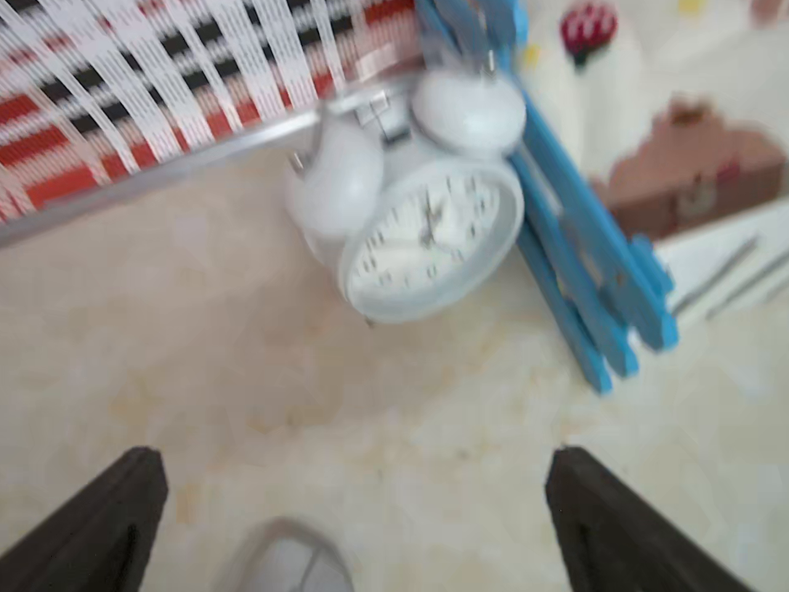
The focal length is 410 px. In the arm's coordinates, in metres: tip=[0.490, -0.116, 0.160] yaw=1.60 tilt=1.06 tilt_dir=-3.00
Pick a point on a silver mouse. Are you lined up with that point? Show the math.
Silver mouse: pixel (292, 567)
Where the gripper would land, going straight down: (405, 503)
Offset right in the image: about -0.061 m
Offset up in the image: about -0.026 m
Image right, in the arm's axes = (cos(yaw), sin(yaw)) = (cos(1.60), sin(1.60)) = (-0.029, 1.000)
Image up, in the arm's axes = (-sin(yaw), cos(yaw)) = (-1.000, -0.029)
Move = offset right * image right + offset up * image up = -0.061 * (-0.029, 1.000) + (-0.026) * (-1.000, -0.029) = (0.028, -0.060) m
New position = tip + move = (0.490, -0.116) + (0.028, -0.060) = (0.518, -0.176) m
Distance to move = sqrt(0.028^2 + (-0.060)^2) = 0.066 m
Lined up (within 0.02 m)? 0.066 >= 0.02, so no
